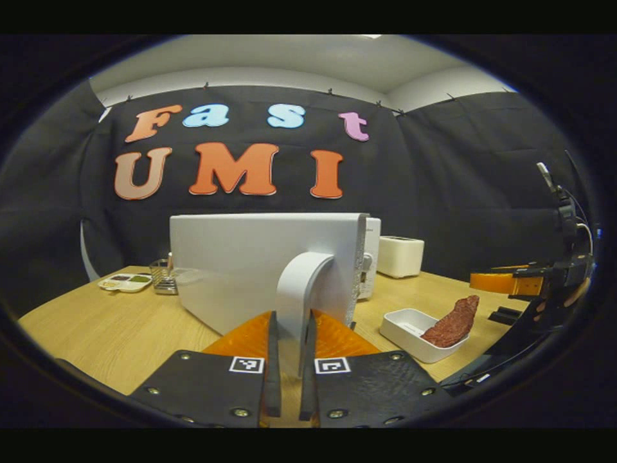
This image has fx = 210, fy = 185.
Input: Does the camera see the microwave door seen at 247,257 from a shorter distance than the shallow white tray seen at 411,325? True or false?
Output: True
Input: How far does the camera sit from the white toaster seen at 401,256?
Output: 600 millimeters
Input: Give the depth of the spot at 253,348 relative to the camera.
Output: 85 millimeters
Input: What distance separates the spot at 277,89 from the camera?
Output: 905 millimeters
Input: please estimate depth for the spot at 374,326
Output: 325 millimeters
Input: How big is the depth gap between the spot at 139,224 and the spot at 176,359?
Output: 663 millimeters
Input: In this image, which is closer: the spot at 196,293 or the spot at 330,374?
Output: The spot at 330,374
